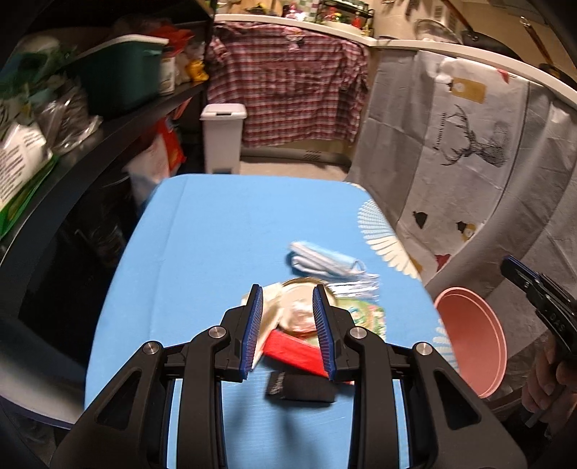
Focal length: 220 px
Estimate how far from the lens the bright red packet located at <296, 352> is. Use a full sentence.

In this image, the depth of the bright red packet located at <296, 352> is roughly 18.6 centimeters.

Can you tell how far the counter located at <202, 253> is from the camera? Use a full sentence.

The distance from the camera to the counter located at <202, 253> is 29.7 centimeters.

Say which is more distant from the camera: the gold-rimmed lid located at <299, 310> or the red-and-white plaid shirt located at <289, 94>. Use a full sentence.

Between the gold-rimmed lid located at <299, 310> and the red-and-white plaid shirt located at <289, 94>, the more distant from the lens is the red-and-white plaid shirt.

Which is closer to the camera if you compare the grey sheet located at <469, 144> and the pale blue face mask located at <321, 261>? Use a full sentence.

Comparing the grey sheet located at <469, 144> with the pale blue face mask located at <321, 261>, the nearer to the camera is the pale blue face mask.

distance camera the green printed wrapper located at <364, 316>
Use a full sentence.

In camera coordinates, the green printed wrapper located at <364, 316> has a depth of 24.8 centimeters.

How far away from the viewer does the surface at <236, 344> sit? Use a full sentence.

Along the camera's viewing axis, the surface at <236, 344> is 7.3 centimeters out.

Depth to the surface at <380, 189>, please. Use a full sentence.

Seen from the camera, the surface at <380, 189> lies at a depth of 90.0 centimeters.

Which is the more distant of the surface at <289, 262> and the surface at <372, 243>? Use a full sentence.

Between the surface at <289, 262> and the surface at <372, 243>, the more distant from the lens is the surface at <372, 243>.

